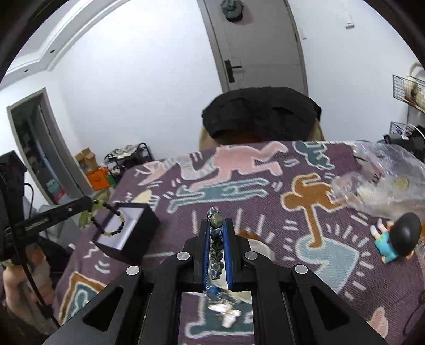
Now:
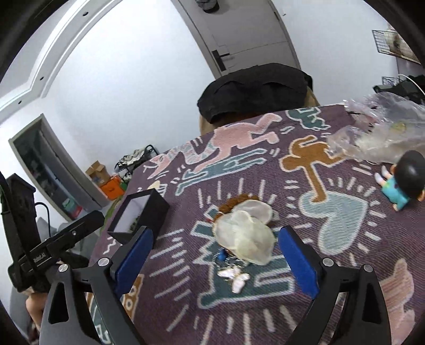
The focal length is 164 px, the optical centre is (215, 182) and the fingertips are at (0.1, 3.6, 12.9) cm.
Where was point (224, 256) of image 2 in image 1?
[216, 290]
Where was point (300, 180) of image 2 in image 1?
[299, 221]
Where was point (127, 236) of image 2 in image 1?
[114, 251]
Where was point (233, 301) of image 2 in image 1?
[223, 335]
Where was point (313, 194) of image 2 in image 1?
[311, 238]
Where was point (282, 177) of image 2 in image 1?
[282, 216]
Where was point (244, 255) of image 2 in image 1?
[237, 294]
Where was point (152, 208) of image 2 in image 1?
[142, 225]
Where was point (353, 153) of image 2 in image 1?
[355, 203]
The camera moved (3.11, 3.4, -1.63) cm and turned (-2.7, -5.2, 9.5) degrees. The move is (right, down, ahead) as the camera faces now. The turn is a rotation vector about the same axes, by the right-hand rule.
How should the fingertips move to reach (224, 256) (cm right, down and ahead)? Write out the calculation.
In image 1: (216, 290)
Lens distortion: too large to triangulate
Estimated depth ≈ 21.2 cm
Right of the camera ≈ 1.2 cm
Down from the camera ≈ 10.3 cm
From the fingertips = (right, down, depth) − fingertips = (1.2, 10.3, 21.2) − (0.1, 3.6, 12.9) = (1.1, 6.7, 8.3) cm
If I closed now, would that point be between the fingertips? no
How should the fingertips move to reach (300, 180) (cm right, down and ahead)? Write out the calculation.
In image 1: (299, 221)
Lens distortion: too large to triangulate
Estimated depth ≈ 25.8 cm
Right of the camera ≈ 14.8 cm
Down from the camera ≈ -0.4 cm
From the fingertips = (right, down, depth) − fingertips = (14.8, -0.4, 25.8) − (0.1, 3.6, 12.9) = (14.7, -4.0, 12.9) cm
If I closed now, would that point be between the fingertips? no
